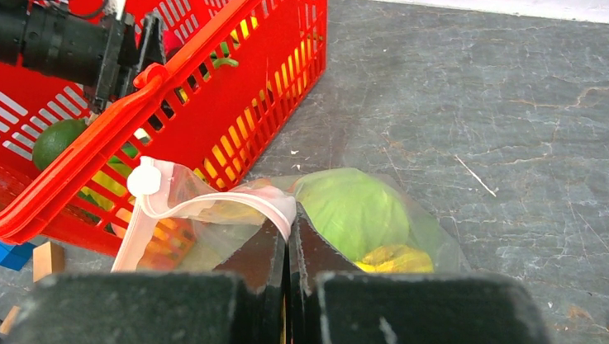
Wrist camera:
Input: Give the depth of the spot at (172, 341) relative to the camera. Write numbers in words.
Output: Thirty millimetres
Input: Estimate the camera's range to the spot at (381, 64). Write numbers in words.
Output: Five hundred fifty-nine millimetres
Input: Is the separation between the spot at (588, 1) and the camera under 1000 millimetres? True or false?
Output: True
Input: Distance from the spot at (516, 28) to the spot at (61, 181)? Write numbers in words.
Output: Six hundred twenty-seven millimetres
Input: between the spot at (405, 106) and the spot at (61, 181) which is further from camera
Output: The spot at (405, 106)
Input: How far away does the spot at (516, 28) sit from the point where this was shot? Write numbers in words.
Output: Five hundred fifty-four millimetres
